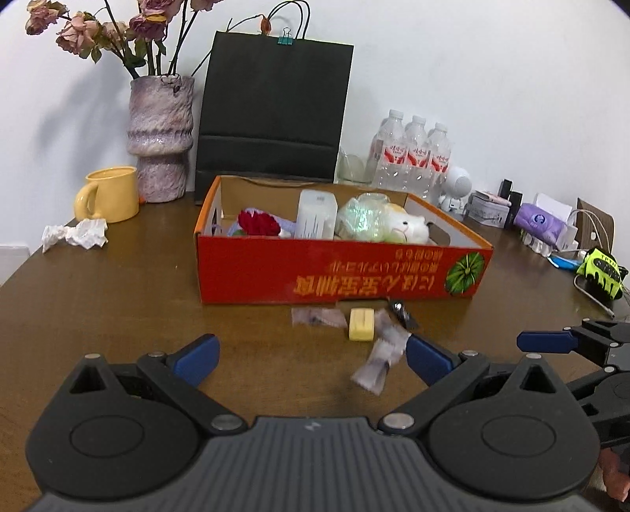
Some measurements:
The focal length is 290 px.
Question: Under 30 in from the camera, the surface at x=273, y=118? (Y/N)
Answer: Y

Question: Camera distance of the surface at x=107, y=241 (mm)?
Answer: Measured from the camera, the surface at x=107, y=241 is 341 mm away.

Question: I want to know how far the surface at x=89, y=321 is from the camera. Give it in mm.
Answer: The distance from the camera to the surface at x=89, y=321 is 211 mm.

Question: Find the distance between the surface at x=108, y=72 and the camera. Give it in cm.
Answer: From the viewpoint of this photo, the surface at x=108, y=72 is 43.2 cm away.

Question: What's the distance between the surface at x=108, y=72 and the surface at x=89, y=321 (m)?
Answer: distance from the surface at x=108, y=72 to the surface at x=89, y=321 is roughly 0.586 m

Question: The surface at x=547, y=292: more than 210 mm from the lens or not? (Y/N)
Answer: Y

